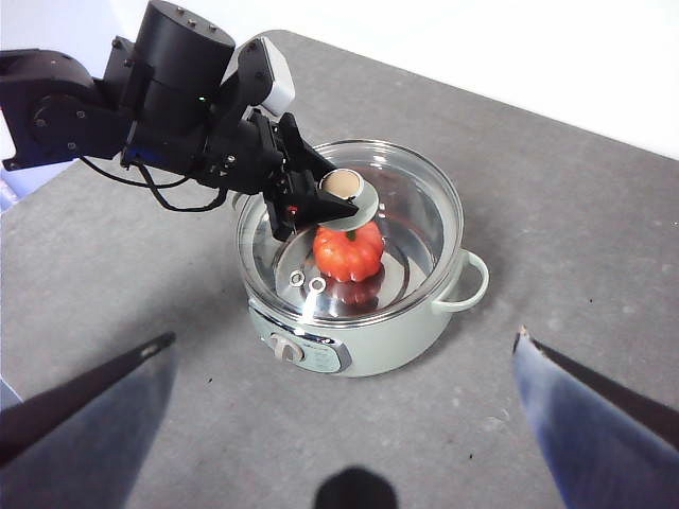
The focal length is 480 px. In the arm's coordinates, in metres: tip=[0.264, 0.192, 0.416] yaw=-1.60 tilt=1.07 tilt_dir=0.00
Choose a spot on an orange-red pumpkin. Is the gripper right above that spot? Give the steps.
Orange-red pumpkin: at (349, 253)
Spot straight below the gripper: below the image
Gap right in the image ~ -0.012 m
Gap up in the image ~ 0.265 m
Image right, in the arm's axes = (cos(yaw), sin(yaw)) = (cos(-1.60), sin(-1.60)) = (-0.029, -1.000)
Image up, in the arm's axes = (-sin(yaw), cos(yaw)) = (1.000, -0.029)
Move = gap right * image right + gap up * image up = -0.012 * (-0.029, -1.000) + 0.265 * (1.000, -0.029) = (0.265, 0.004) m
Target = tip + move = (0.264, 0.192) + (0.265, 0.004) = (0.529, 0.196) m
Length of the move = sqrt(0.265**2 + 0.004**2) = 0.265 m
Lined up (within 0.02 m)? 0.265 >= 0.02, so no
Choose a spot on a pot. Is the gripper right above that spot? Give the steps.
Pot: at (403, 330)
Spot straight below the gripper: below the image
Gap right in the image ~ 0.040 m
Gap up in the image ~ 0.171 m
Image right, in the arm's axes = (cos(yaw), sin(yaw)) = (cos(-1.60), sin(-1.60)) = (-0.029, -1.000)
Image up, in the arm's axes = (-sin(yaw), cos(yaw)) = (1.000, -0.029)
Move = gap right * image right + gap up * image up = 0.040 * (-0.029, -1.000) + 0.171 * (1.000, -0.029) = (0.170, -0.045) m
Target = tip + move = (0.264, 0.192) + (0.170, -0.045) = (0.434, 0.147) m
Length of the move = sqrt(0.170**2 + (-0.045)**2) = 0.176 m
Lined up (within 0.02 m)? 0.176 >= 0.02, so no
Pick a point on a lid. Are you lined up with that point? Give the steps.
Lid: at (419, 212)
Spot straight below the gripper: below the image
Gap right in the image ~ 0.070 m
Gap up in the image ~ 0.333 m
Image right, in the arm's axes = (cos(yaw), sin(yaw)) = (cos(-1.60), sin(-1.60)) = (-0.029, -1.000)
Image up, in the arm's axes = (-sin(yaw), cos(yaw)) = (1.000, -0.029)
Move = gap right * image right + gap up * image up = 0.070 * (-0.029, -1.000) + 0.333 * (1.000, -0.029) = (0.331, -0.080) m
Target = tip + move = (0.264, 0.192) + (0.331, -0.080) = (0.595, 0.112) m
Length of the move = sqrt(0.331**2 + (-0.080)**2) = 0.341 m
Lined up (within 0.02 m)? 0.341 >= 0.02, so no
